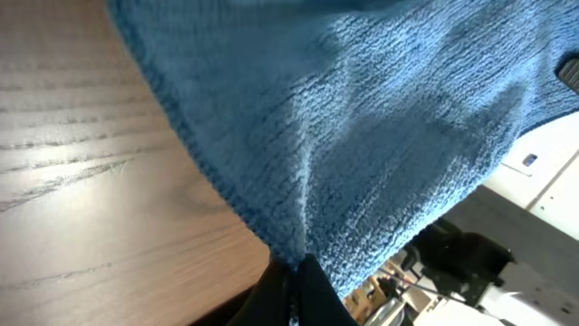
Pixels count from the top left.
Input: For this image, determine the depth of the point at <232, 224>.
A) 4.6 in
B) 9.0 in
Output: B) 9.0 in
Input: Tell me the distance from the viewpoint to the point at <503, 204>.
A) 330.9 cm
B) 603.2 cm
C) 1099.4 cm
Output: A) 330.9 cm
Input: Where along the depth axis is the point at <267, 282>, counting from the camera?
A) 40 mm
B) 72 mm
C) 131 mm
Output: B) 72 mm
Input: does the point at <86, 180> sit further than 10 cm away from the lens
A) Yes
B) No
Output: A) Yes
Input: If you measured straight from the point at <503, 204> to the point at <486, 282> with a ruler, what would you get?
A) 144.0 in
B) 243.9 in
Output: A) 144.0 in
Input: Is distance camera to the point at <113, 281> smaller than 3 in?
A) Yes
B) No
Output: B) No
